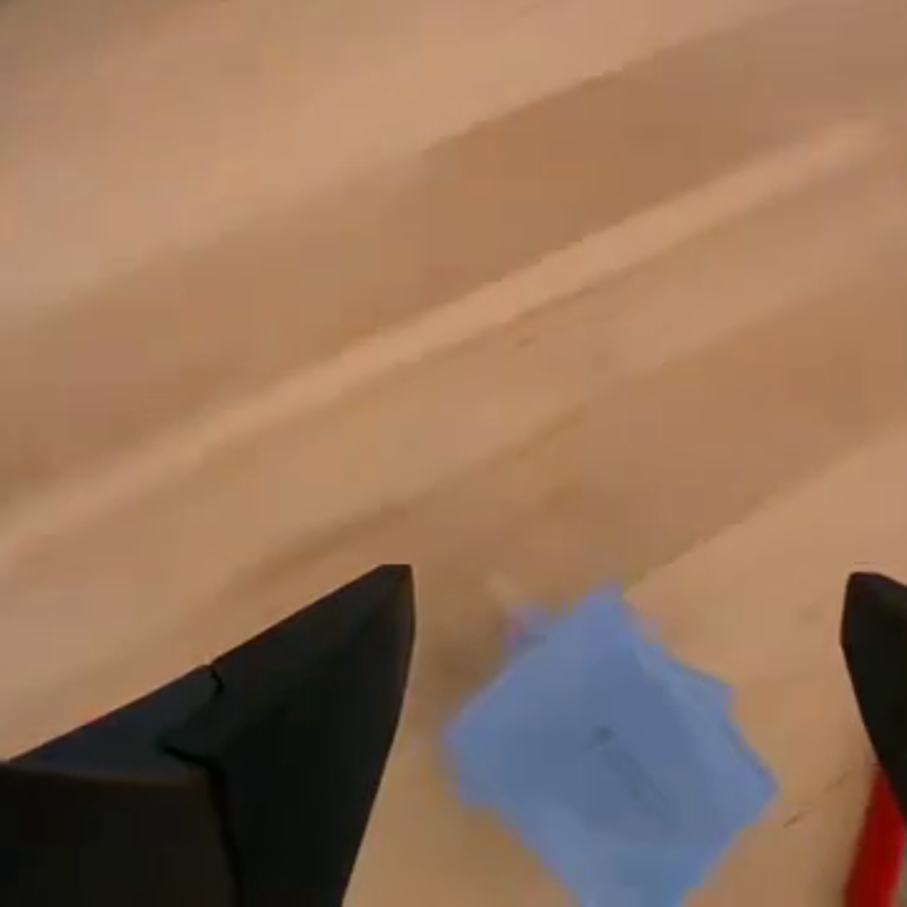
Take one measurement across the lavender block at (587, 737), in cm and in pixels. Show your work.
Real size: about 5.6 cm
Edge pixels: (507, 665), (722, 860)
Size in pixels = sqrt((722 - 507)^2 + (860 - 665)^2) = 290 px
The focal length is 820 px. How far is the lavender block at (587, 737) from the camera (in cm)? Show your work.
Distance = focal length * real size / size in pixels = 820 * 5.6 / 290 = 15.8 cm
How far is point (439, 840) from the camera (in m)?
0.20
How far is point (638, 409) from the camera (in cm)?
23.3
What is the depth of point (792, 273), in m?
0.25
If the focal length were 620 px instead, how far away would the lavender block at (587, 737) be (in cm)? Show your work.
Distance = focal length * real size / size in pixels = 620 * 5.6 / 290 = 12.0 cm
